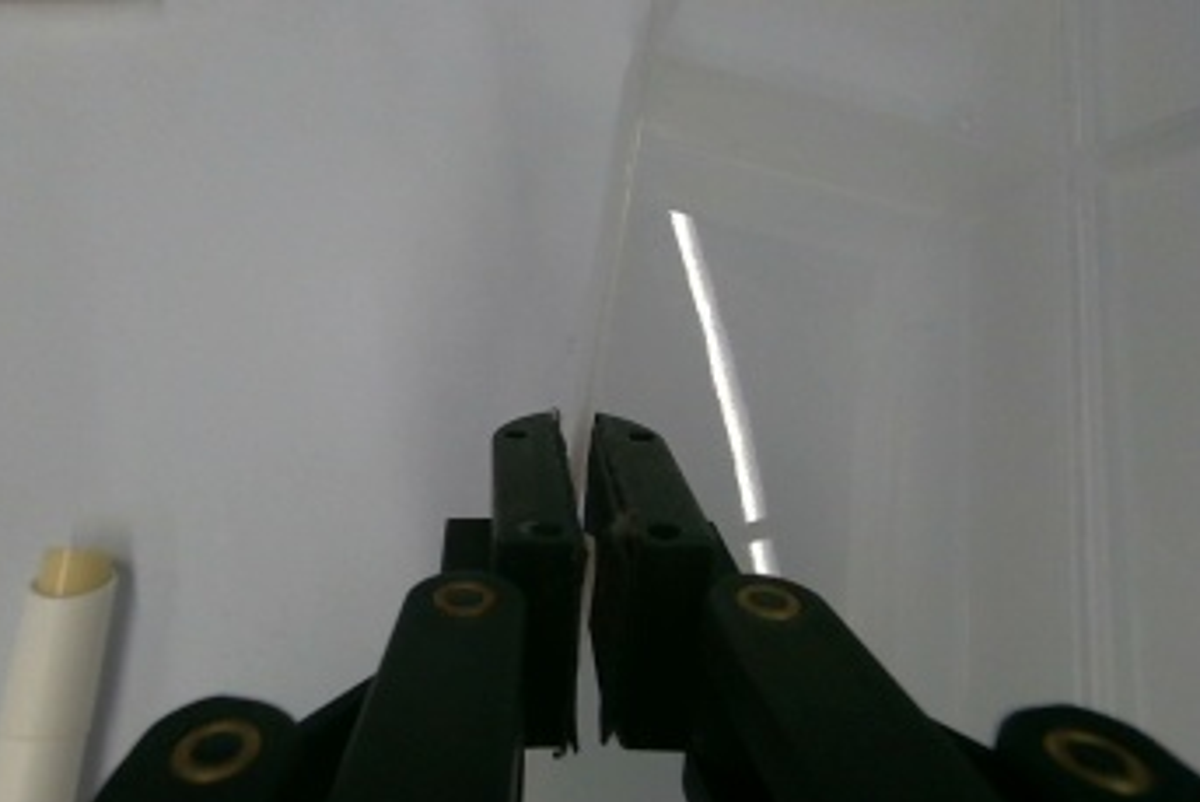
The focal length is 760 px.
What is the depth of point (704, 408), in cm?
10.3
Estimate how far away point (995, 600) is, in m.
0.102
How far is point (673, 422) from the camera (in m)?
0.103
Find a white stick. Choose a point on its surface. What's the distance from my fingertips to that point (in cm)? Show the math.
Where the fingertips would meet: at (555, 464), depth ≈ 11.2 cm
White stick: at (68, 611), depth ≈ 12.4 cm
Forward = object depth - fingertip depth = 12.4 - 11.2 = 1.2 cm
Right of the fingertips ≈ -7.9 cm
Down from the fingertips ≈ 2.5 cm
Straight-line distance = √(forward² + right² + down²) = √(1.2² + (-7.9)² + 2.5²) = 8.4 cm
